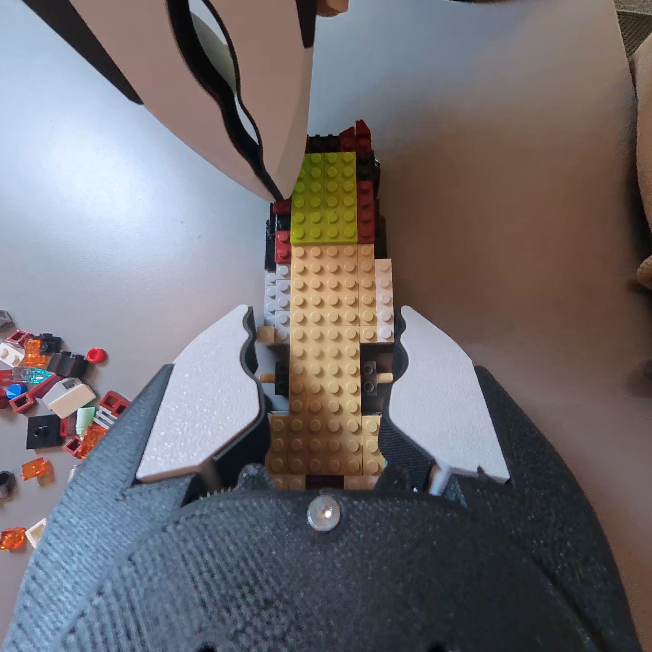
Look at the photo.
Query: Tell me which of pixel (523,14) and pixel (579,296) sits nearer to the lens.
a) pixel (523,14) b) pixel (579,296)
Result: b)
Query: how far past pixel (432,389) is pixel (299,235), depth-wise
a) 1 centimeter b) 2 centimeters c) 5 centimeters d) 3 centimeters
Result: c)
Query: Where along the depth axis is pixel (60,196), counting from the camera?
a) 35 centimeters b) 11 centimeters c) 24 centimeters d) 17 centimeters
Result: d)
